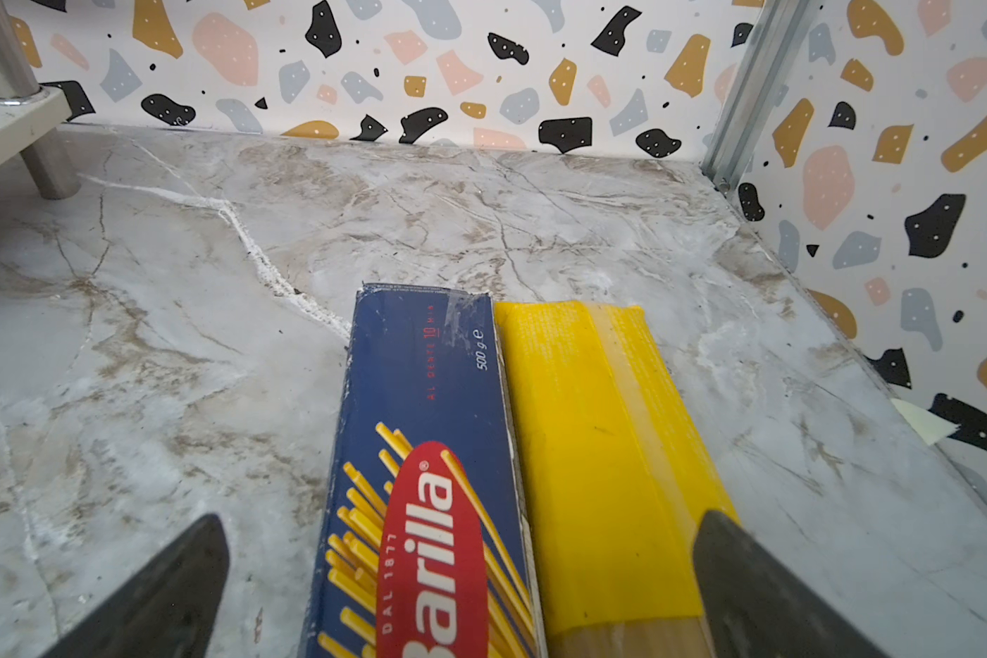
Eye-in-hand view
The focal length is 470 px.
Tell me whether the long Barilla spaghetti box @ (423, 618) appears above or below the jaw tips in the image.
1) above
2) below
2
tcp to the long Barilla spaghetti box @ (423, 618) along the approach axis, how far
0.7 in
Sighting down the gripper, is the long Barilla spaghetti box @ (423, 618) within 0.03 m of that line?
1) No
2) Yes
1
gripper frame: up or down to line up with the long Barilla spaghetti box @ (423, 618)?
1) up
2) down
2
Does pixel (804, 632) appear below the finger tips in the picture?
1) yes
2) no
1
